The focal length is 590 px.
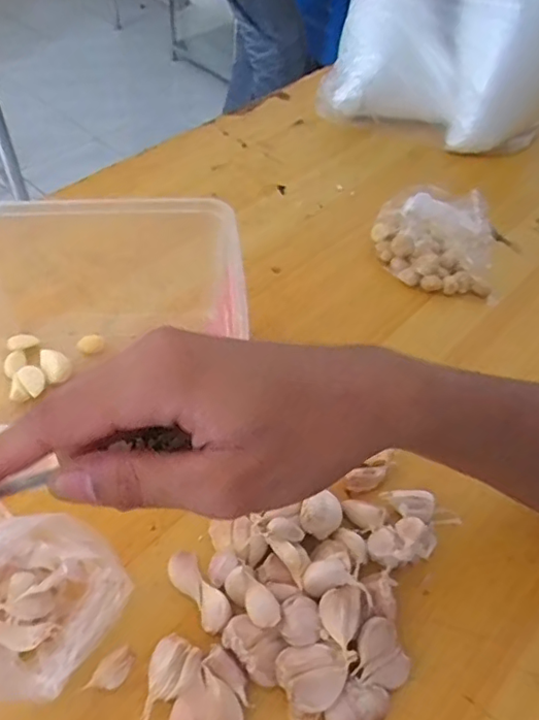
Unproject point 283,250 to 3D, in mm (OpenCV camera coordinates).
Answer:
(14, -105, 567)

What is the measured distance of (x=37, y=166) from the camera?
6.538 feet

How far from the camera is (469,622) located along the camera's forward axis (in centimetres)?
35.6

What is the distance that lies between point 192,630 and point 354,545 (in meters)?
0.108

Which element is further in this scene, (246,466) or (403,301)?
(403,301)

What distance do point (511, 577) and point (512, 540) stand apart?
24mm

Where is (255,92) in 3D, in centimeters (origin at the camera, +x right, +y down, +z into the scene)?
(-3.7, -66.8, 147.5)

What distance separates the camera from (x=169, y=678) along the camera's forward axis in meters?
0.312

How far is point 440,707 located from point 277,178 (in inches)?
19.76

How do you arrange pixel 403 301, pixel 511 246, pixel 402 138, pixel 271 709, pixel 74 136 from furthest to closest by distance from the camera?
pixel 74 136, pixel 402 138, pixel 511 246, pixel 403 301, pixel 271 709

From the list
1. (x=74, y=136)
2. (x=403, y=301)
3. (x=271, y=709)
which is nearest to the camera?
(x=271, y=709)

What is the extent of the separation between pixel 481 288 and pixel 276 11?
1.058 metres

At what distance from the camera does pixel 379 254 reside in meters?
0.547

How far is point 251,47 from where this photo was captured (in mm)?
1386

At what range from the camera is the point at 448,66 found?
0.645 m

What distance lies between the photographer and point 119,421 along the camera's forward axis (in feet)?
0.678

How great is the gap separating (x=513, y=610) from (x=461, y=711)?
7.1 centimetres

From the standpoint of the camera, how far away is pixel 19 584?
0.334 metres

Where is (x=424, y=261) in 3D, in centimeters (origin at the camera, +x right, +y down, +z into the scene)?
(13.4, -8.6, 51.8)

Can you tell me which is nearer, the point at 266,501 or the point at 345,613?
the point at 266,501

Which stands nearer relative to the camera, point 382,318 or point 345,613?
point 345,613

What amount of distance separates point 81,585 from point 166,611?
0.169 feet

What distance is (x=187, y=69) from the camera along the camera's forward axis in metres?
2.268
